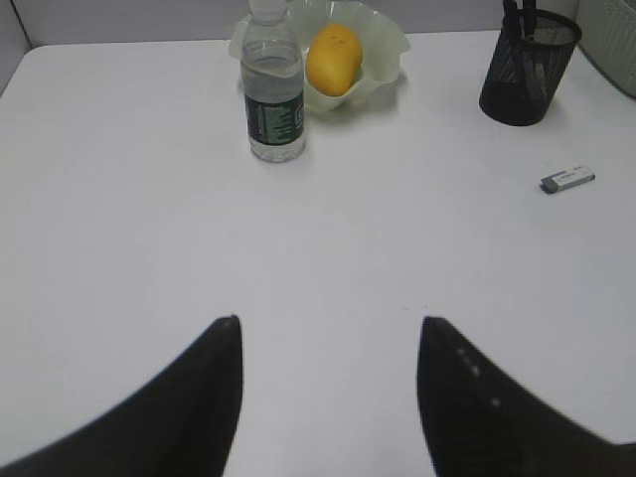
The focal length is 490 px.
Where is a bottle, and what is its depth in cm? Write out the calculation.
Location: (273, 99)
Edge pixels: (242, 82), (303, 80)
Span in pixels = sqrt((303 - 242)**2 + (82 - 80)**2) = 61 px
Actual span ~ 5.7 cm
Distance = focal length * actual span / span in pixels = 490 * 5.7 / 61 = 45.8 cm
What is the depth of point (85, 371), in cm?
35.7
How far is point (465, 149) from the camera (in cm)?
54.0
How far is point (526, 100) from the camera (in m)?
0.55
